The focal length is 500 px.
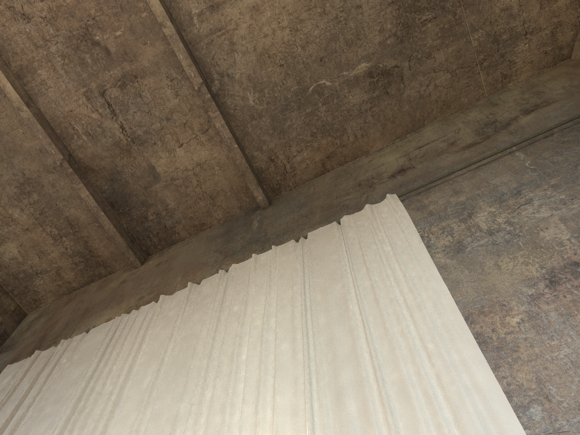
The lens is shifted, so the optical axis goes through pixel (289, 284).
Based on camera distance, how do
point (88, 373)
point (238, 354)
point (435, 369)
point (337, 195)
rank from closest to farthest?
point (435, 369) < point (238, 354) < point (88, 373) < point (337, 195)

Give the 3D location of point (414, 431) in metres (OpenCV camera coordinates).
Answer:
(0.97, 1.15, 3.88)

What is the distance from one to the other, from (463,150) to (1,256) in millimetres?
10043

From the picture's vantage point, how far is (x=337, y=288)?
6117mm

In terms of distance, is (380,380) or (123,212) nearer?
(380,380)

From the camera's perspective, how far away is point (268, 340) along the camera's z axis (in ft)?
19.3

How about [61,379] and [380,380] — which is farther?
[61,379]

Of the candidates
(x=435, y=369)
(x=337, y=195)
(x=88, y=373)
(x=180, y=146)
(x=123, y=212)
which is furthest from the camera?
(x=123, y=212)

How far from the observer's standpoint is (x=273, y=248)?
789cm

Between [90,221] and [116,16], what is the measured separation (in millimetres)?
4165

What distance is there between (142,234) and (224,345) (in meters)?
5.74

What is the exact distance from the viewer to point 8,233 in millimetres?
11043

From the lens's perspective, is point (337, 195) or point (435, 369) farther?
point (337, 195)

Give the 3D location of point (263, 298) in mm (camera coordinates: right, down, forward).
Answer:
(-367, 191, 6796)

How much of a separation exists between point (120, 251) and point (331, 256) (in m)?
6.23

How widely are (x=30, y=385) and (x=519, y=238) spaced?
7463 mm

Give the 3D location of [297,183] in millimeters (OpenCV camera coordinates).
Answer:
(149, -2137, 10471)

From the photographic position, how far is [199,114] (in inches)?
385

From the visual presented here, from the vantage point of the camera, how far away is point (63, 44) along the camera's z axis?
914 cm

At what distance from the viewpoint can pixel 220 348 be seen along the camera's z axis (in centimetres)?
625

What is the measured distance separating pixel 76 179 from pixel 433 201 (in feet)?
23.1

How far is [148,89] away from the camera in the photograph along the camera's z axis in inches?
376

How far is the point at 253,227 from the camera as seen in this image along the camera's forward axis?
976 cm
